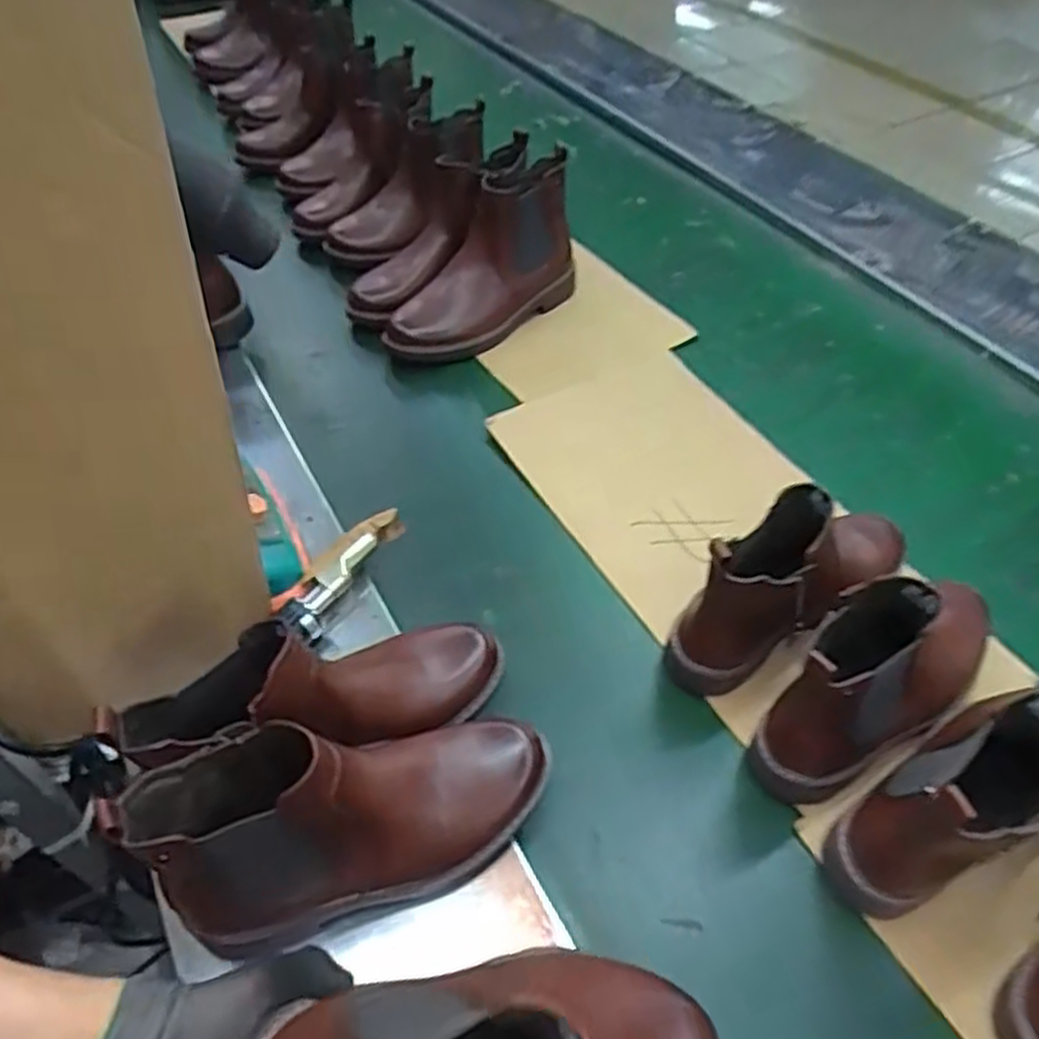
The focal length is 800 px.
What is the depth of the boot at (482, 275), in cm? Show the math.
Endpoints: (566, 147), (423, 364)
Real span ≈ 31.4 cm
Span in pixels = sqrt((566 - 423)^2 + (364 - 147)^2) = 260 px
Depth = focal length * real span / span in pixels = 800 * 31.4 / 260 = 96.6 cm
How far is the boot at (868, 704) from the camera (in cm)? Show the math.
Endpoints: (764, 789), (968, 586)
Real span ≈ 21.9 cm
Span in pixels = sqrt((968 - 764)^2 + (789 - 586)^2) = 288 px
Depth = focal length * real span / span in pixels = 800 * 21.9 / 288 = 60.8 cm
